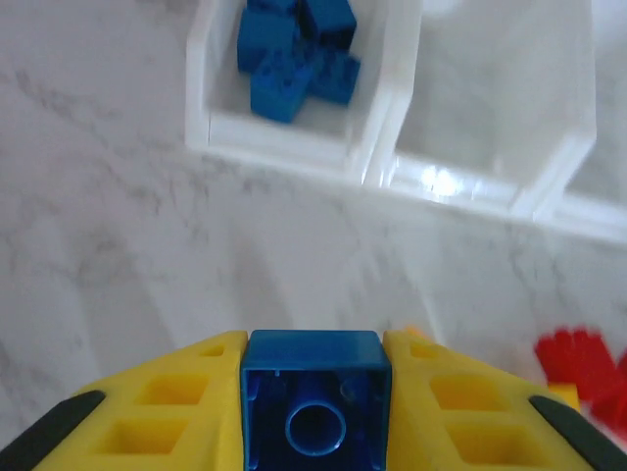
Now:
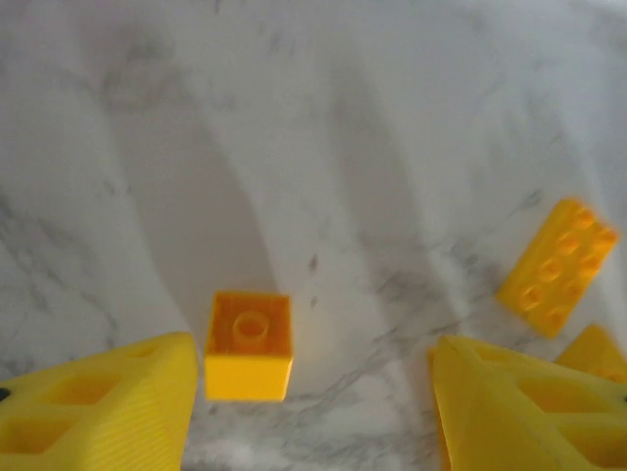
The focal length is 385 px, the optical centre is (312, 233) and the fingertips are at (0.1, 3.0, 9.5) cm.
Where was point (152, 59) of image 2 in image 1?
[112, 250]
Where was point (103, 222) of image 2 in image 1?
[72, 365]
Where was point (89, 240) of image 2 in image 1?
[62, 379]
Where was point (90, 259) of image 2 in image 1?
[60, 392]
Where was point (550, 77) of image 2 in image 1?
[396, 241]
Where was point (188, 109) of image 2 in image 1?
[135, 282]
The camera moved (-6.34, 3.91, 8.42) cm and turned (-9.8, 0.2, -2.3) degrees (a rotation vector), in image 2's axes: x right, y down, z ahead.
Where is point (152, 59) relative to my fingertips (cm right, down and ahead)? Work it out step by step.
Match in image 1: (112, 250)
Lens distortion: small
Without the rotation = (112, 250) rotated by (9.8, -0.2, 2.3) degrees = (109, 176)
Parallax in y = 176 - 59 = 117 px
Pixels from centre = 176 - 233 = -57 px
Depth = (focal length * move down - pixels from centre * move ahead) / parallax = (385 * 3.91 - (-57) * 8.42) / 117 = (1505.35 - (-479.94)) / 117 = 1985.29 / 117 = 17.0 cm
Right of the camera = (x - centre x) * depth / focal length = (152 - 312) * 17.0 / 385 = -7.1 cm
Down from the camera = (y - centre y) * depth / focal length = (59 - 233) * 17.0 / 385 = -7.7 cm
Offset = (right, down, depth) - fingertips = (-7.1, -7.7, 17.0) - (0.1, 3.0, 9.5) = (-7.2, -10.7, 7.5) cm
Would closing now pinch that exact spot? no
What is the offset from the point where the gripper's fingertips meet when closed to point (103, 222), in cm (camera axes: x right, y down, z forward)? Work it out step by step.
Match in image 1: (72, 365)
Lens distortion: small
Without the rotation = (72, 365) rotated by (9.8, -0.2, 2.3) degrees = (76, 286)
Parallax in y = 286 - 222 = 64 px
Pixels from centre = 286 - 233 = 53 px
Depth = (focal length * move down - pixels from centre * move ahead) / parallax = (385 * 3.91 - 53 * 8.42) / 64 = (1505.35 - 446.26) / 64 = 1059.09 / 64 = 16.5 cm
Right of the camera = (x - centre x) * depth / focal length = (103 - 312) * 16.5 / 385 = -9.0 cm
Down from the camera = (y - centre y) * depth / focal length = (222 - 233) * 16.5 / 385 = -0.5 cm
Offset = (right, down, depth) - fingertips = (-9.0, -0.5, 16.5) - (0.1, 3.0, 9.5) = (-9.1, -3.5, 7.0) cm
Would closing now pinch that exact spot? no
